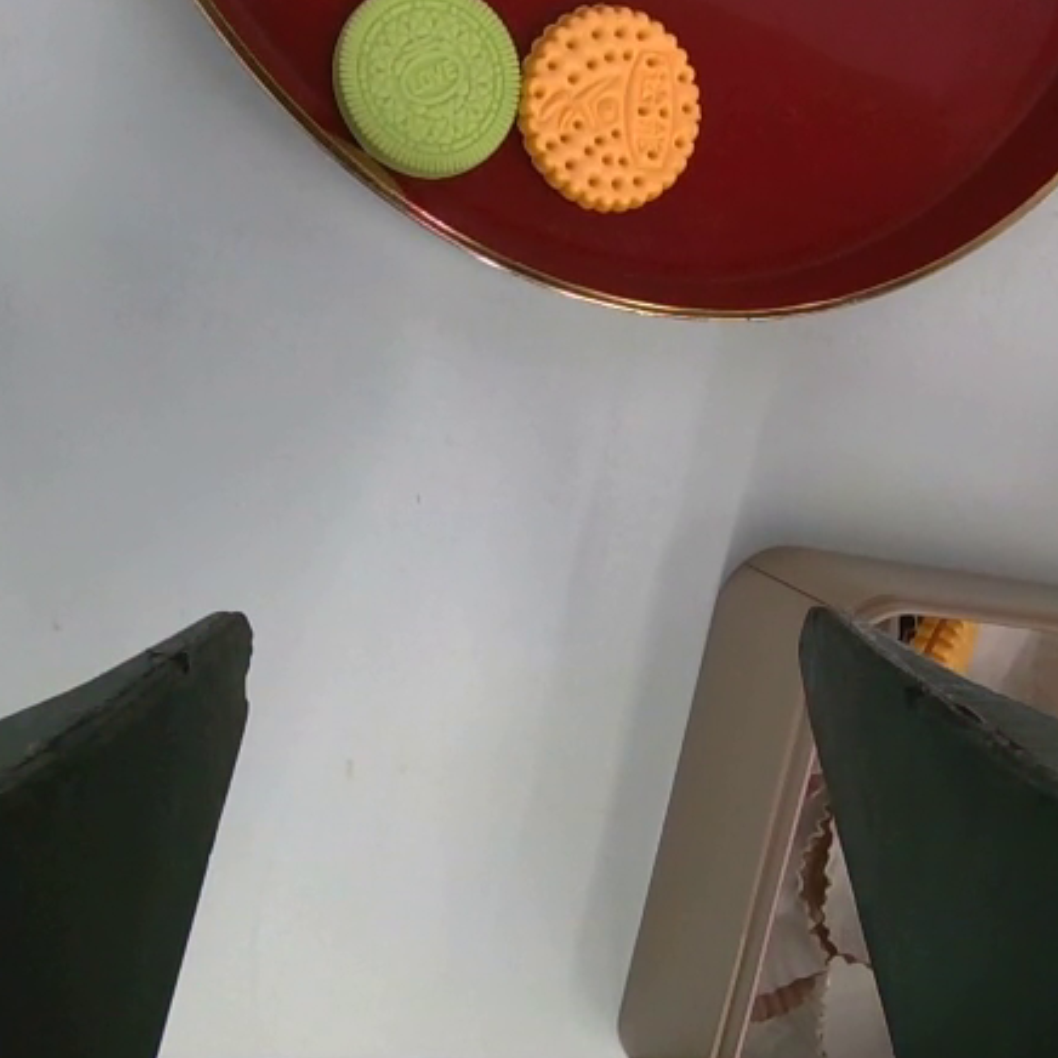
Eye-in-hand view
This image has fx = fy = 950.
**Question:** Please work out how wide the orange cookie at pixel 607,105 is. Measure in centimeters.
**Answer:** about 4.7 centimetres

**Question:** Tell me which of the orange cookie at pixel 607,105 and the tin sits nearer to the lens.
**Answer:** the orange cookie

**Question:** I'd like the distance from the camera to the green cookie at pixel 430,78. Measure in centimeters.
**Answer:** about 22.5 centimetres

